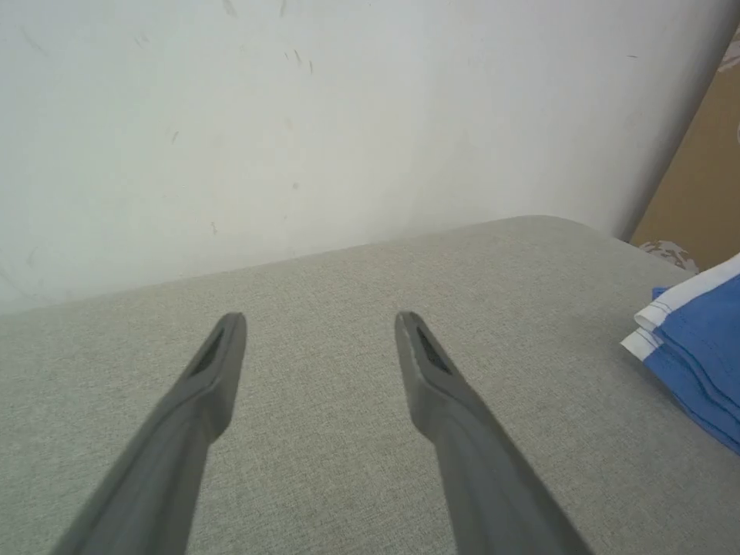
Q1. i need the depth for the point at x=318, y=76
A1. ~48.8 centimeters.

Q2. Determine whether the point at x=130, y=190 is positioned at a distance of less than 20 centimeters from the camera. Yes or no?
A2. No.

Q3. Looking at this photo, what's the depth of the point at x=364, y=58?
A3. ~50.4 centimeters.

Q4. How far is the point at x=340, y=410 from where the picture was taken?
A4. ~25.7 centimeters.

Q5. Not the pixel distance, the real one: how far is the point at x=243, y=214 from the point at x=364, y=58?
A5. ~27.2 centimeters.

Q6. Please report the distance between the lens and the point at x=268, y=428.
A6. ~24.1 centimeters.

